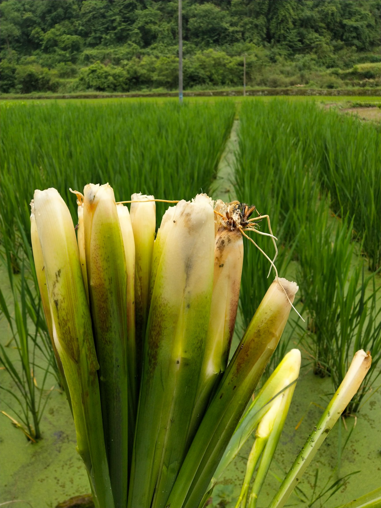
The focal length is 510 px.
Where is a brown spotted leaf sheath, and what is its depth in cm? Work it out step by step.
Position in the image: (219, 317)
Opposite edges: (187, 447), (236, 228)
Span in pixels = √((236 − 187)² + (447 − 228)²) = 224 px
True span ≈ 20.2 cm
Distance from the camera = focal length × true span ÷ span in pixels = 510 × 20.2 ÷ 224 = 46.0 cm
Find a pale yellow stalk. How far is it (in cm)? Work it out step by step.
Position in the image: (142, 263)
Opposite edges: (139, 379), (144, 194)
Span in pixels = √((144 − 139)² + (379 − 194)²) = 185 px
True span ≈ 16.8 cm
Distance from the camera = focal length × true span ÷ span in pixels = 510 × 16.8 ÷ 185 = 46.3 cm
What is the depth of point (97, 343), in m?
0.447
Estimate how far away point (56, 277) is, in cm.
42.7
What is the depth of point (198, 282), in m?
0.429
